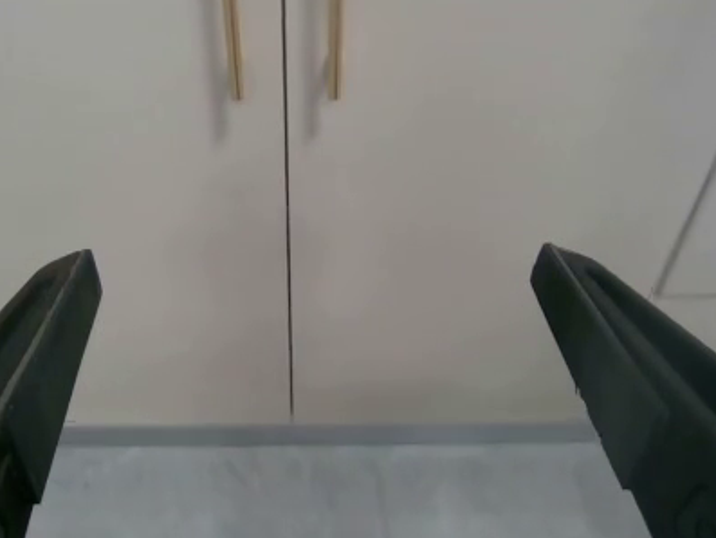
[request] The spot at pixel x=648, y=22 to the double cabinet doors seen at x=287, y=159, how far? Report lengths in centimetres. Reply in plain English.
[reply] It's about 30.8cm.
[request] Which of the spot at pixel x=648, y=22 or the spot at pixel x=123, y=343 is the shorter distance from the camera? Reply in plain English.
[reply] The spot at pixel x=648, y=22 sits closer.
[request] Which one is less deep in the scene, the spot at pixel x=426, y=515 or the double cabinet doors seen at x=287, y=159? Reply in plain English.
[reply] I'd say the double cabinet doors seen at x=287, y=159.
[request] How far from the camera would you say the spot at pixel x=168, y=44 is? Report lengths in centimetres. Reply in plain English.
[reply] 46.7cm, roughly.
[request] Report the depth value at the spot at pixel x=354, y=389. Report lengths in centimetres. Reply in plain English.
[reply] 73.2cm.
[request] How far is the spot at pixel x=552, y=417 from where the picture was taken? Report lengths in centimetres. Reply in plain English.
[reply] 79.0cm from the camera.
